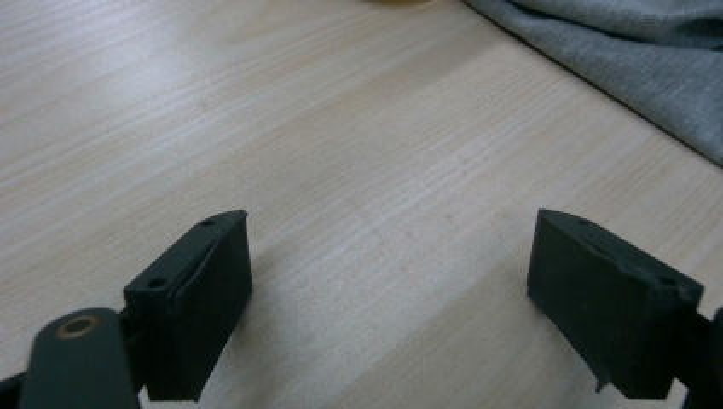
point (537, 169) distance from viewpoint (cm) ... 13
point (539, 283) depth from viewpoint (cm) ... 9
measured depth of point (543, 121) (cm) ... 14
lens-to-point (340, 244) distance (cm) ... 11
